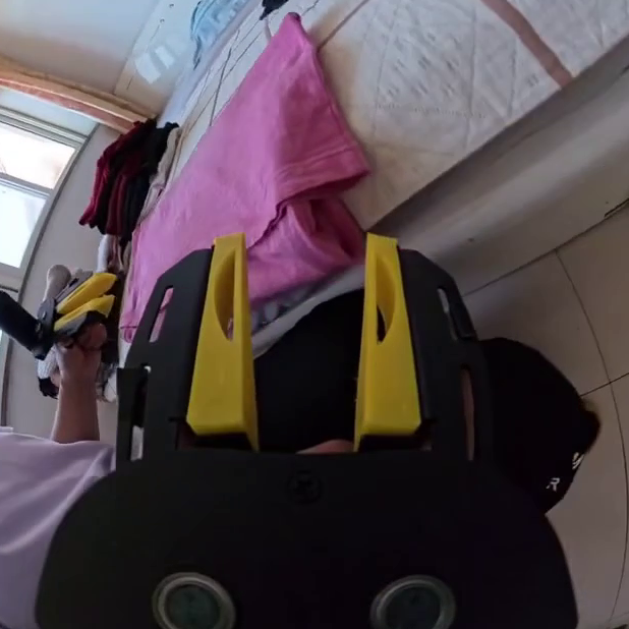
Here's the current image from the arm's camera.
Seen from the camera, point (156, 112) lies at a depth of 6 feet.
Seen from the camera, point (87, 239) lies at a depth of 5 feet.
Seen from the camera, point (135, 112) lies at a depth of 5 feet.
Seen from the camera, point (112, 82) lies at a depth of 5 feet.
Measured in 3D, the distance from point (112, 82) to point (342, 164) is 9 feet.
distance from point (87, 239) to point (135, 112) is roughly 4 feet
